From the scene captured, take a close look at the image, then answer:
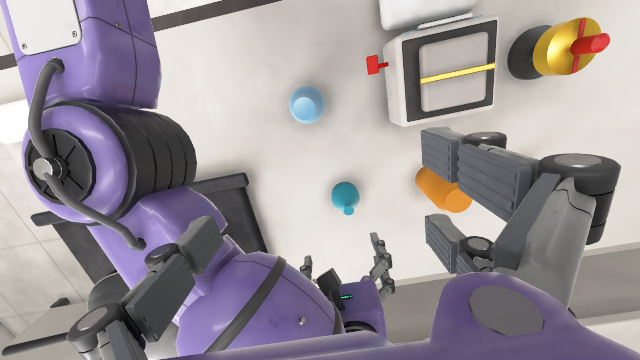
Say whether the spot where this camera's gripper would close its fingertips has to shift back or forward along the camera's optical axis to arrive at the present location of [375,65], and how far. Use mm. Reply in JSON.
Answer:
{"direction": "forward", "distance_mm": 295}

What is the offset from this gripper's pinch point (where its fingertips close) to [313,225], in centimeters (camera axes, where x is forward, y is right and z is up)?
(49.9, -1.7, -10.6)

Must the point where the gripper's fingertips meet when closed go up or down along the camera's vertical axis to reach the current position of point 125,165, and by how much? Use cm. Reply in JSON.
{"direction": "up", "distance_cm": 2.9}

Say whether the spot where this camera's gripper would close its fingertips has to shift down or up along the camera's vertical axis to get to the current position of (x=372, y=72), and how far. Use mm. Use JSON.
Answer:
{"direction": "up", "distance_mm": 222}

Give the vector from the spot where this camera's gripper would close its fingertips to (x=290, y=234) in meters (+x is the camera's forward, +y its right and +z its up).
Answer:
(0.509, -0.081, -0.133)

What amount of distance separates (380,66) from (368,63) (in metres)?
0.025

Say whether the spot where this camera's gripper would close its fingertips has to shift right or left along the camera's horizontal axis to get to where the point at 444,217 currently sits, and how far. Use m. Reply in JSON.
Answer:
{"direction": "right", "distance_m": 0.075}

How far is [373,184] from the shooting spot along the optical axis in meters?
0.602

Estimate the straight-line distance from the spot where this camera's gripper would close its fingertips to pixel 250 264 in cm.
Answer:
10.2

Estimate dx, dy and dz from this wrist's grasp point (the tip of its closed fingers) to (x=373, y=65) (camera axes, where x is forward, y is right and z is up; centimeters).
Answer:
(29.5, 10.2, 23.4)

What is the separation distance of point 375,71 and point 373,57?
24mm

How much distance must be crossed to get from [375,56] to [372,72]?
2.7 cm

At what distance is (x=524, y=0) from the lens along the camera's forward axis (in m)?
0.462

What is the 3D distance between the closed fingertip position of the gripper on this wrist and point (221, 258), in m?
0.121

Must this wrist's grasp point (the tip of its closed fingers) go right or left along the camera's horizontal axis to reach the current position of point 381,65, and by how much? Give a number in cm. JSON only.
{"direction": "right", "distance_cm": 11.8}

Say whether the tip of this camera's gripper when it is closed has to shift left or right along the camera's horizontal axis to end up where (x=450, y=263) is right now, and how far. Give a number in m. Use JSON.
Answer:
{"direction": "right", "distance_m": 0.070}

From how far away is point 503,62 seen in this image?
19.75 inches

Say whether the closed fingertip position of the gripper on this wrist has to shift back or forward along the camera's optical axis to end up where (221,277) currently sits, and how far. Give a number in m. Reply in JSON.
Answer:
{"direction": "forward", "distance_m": 0.051}

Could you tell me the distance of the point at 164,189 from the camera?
0.210 metres

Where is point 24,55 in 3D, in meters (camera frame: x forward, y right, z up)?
(0.176, -0.222, 0.093)
